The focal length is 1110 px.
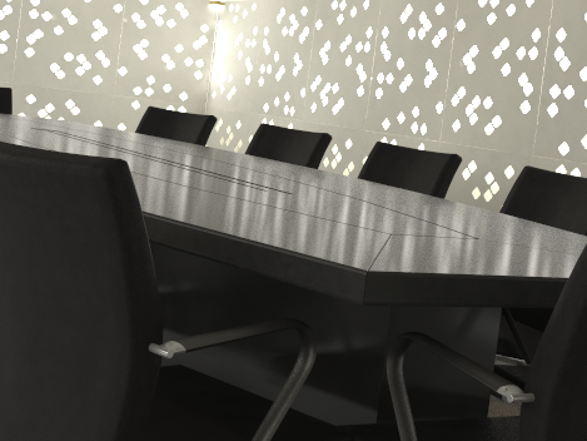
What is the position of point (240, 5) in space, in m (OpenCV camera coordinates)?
(-0.31, -1.27, 6.52)

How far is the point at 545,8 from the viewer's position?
4.23 meters

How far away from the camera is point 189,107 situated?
22.2ft

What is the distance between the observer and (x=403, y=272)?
1.35 meters

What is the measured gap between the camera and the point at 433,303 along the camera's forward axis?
1371mm

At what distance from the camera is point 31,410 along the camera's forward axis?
1388 mm

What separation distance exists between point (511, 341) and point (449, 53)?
2.44 metres

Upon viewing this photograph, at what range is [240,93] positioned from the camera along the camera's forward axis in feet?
21.0

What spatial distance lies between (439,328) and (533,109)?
2.66 metres

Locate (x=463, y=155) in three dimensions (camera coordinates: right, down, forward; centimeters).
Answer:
(71, -27, 459)

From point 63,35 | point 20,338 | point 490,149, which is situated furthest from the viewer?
point 63,35

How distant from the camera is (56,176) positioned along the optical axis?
127cm

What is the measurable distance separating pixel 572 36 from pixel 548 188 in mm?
1462

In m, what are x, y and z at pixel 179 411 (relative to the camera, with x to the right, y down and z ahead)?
(-0.16, 0.27, 1.61)

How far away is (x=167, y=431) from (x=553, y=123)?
9.72 feet

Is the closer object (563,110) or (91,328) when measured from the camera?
(91,328)

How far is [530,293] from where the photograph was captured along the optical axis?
145 cm

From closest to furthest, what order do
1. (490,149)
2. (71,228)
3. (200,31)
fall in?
(71,228) < (490,149) < (200,31)

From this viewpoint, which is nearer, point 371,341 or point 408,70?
point 371,341

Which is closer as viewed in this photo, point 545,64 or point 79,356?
point 79,356

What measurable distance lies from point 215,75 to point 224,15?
0.40 m

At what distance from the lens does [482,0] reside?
184 inches

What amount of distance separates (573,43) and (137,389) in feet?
10.3
